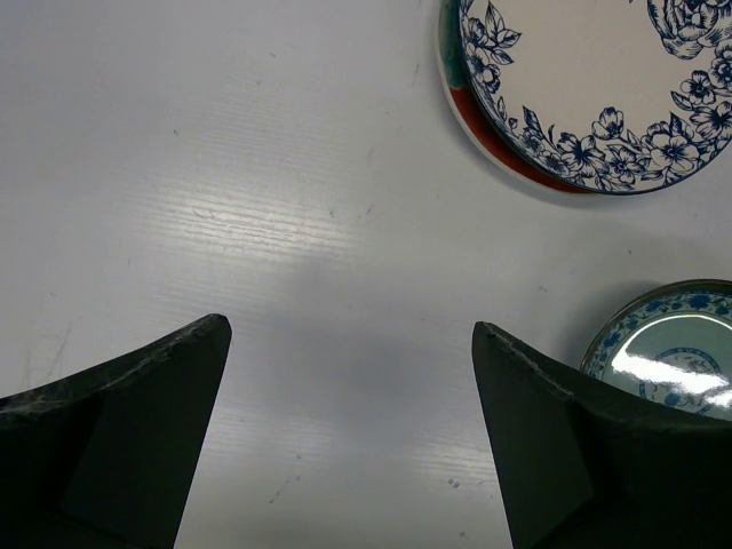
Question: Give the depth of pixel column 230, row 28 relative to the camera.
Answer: The distance from the camera to pixel column 230, row 28 comes out to 11.8 inches.

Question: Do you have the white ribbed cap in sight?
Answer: No

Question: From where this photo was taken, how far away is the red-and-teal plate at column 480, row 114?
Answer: The estimated depth of the red-and-teal plate at column 480, row 114 from the camera is 11.5 inches.

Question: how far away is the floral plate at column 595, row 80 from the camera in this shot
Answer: The camera sees the floral plate at column 595, row 80 at a depth of 11.8 inches.

